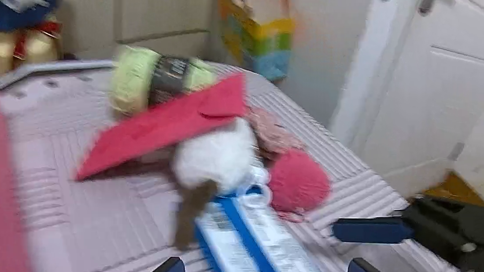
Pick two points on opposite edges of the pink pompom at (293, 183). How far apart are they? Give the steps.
Physical size ≈ 5.6 cm
Edges: (274, 164), (316, 207)
Size in the image = sqrt((316 - 274)^2 + (207 - 164)^2) = 60 px
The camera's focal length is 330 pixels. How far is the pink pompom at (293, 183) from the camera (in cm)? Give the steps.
Distance = focal length * physical size / size in the image = 330 * 5.6 / 60 = 30.8 cm
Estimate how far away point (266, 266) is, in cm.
23.5
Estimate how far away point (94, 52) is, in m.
0.889
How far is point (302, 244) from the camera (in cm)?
28.4
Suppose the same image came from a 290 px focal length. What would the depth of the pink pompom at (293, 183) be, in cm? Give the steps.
Distance = focal length * physical size / size in the image = 290 * 5.6 / 60 = 27.1 cm
